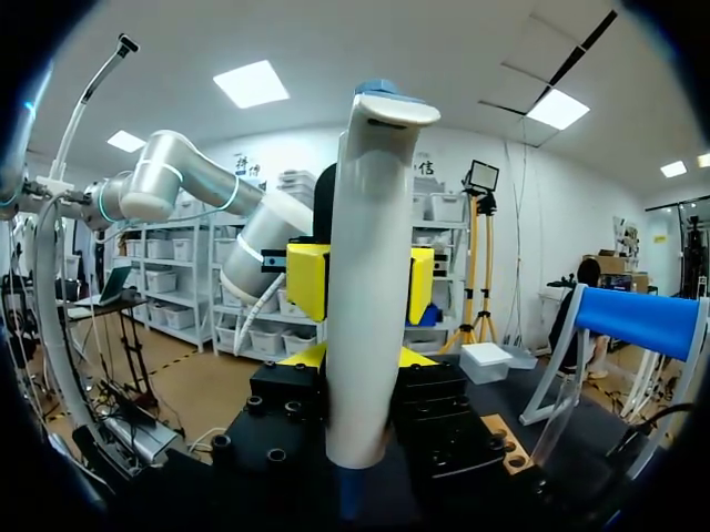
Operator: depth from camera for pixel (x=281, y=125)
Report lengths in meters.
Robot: 2.41
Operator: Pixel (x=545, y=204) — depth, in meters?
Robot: 2.20
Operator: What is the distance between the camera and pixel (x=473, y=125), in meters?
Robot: 2.16
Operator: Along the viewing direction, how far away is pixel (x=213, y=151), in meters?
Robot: 2.54
